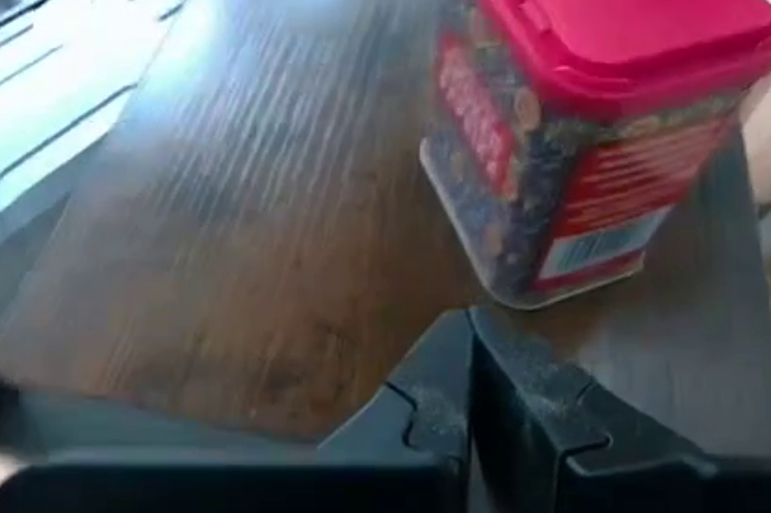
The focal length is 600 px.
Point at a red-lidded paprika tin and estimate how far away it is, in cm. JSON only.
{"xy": [614, 32], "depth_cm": 9.5}
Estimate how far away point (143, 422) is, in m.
0.141
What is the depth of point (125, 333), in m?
0.152
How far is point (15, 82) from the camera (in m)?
0.287
